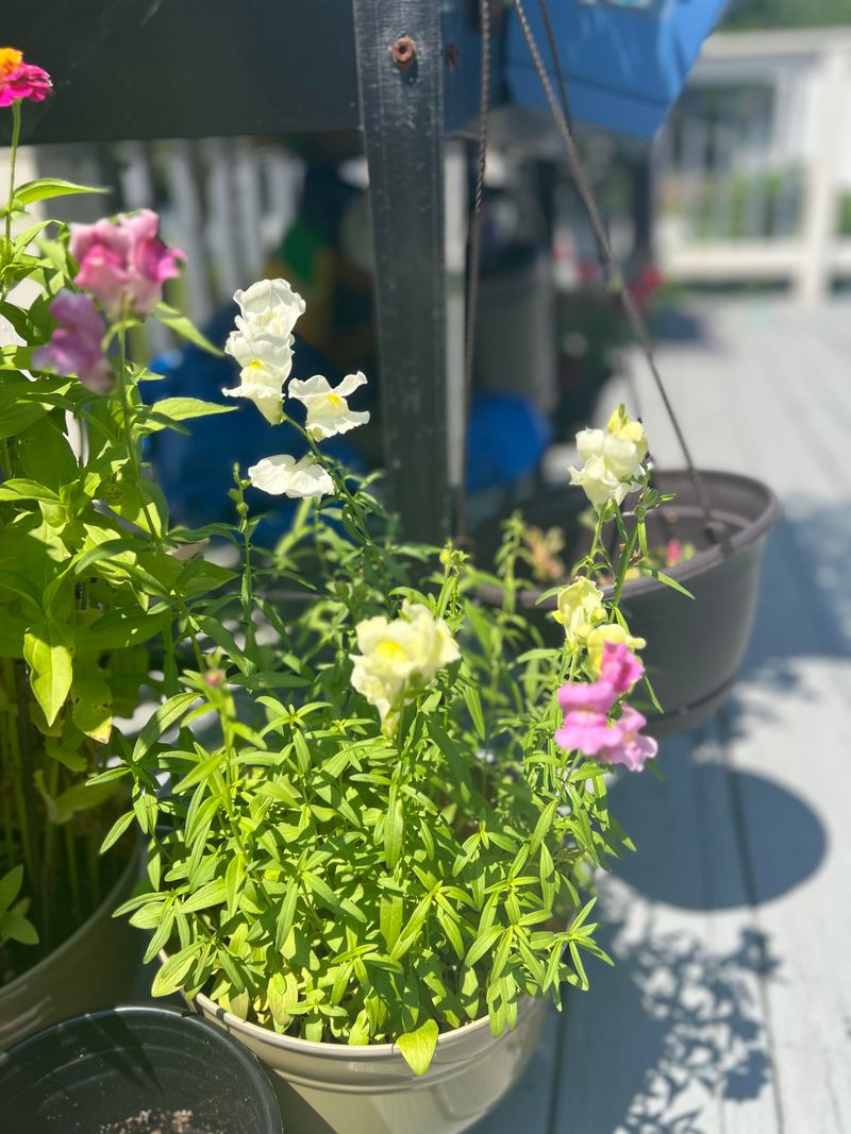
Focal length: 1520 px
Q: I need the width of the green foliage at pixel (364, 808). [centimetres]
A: 33.6
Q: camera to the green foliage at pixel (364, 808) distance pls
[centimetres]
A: 107.9
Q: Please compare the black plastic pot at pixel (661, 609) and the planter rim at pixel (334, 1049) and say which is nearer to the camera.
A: planter rim
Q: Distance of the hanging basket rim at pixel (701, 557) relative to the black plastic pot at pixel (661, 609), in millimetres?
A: 57
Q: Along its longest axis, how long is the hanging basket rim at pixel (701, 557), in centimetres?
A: 25.2
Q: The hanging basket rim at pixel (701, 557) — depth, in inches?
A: 48.9
